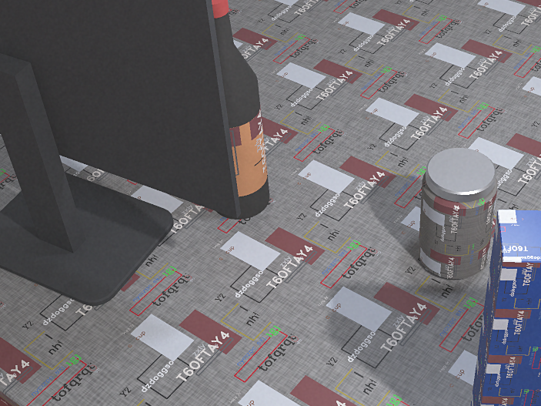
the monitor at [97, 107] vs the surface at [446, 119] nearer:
the monitor at [97, 107]
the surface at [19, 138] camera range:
1023 millimeters
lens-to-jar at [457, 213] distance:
992 millimeters
